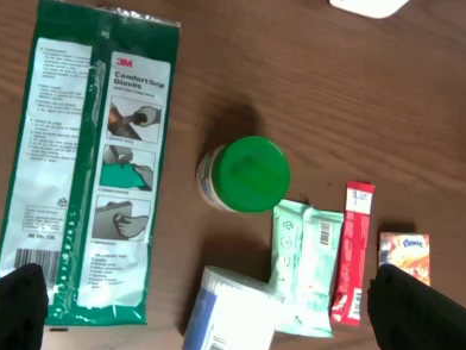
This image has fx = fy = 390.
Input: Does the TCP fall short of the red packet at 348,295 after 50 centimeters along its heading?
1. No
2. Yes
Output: 1
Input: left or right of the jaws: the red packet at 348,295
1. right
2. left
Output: 1
